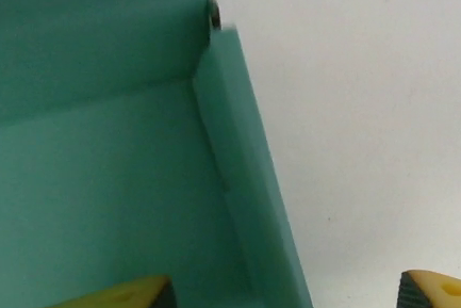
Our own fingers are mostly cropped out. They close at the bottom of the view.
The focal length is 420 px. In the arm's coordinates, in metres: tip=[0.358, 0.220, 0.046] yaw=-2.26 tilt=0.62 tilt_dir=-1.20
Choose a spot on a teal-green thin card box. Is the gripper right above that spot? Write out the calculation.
Teal-green thin card box: pixel (82, 180)
Going straight down, the gripper lands at: (259, 267)
Offset right in the image ≈ -0.046 m
Offset up in the image ≈ 0.026 m
Image right, in the arm's axes = (cos(yaw), sin(yaw)) = (cos(-2.26), sin(-2.26)) = (-0.636, -0.772)
Image up, in the arm's axes = (-sin(yaw), cos(yaw)) = (0.772, -0.636)
Move = offset right · image right + offset up · image up = -0.046 · (-0.636, -0.772) + 0.026 · (0.772, -0.636) = (0.049, 0.019) m
Target = tip + move = (0.358, 0.220) + (0.049, 0.019) = (0.407, 0.239) m
Length of the move = √(0.049² + 0.019²) = 0.053 m
Lined up (within 0.02 m)? 0.053 ≥ 0.02, so no
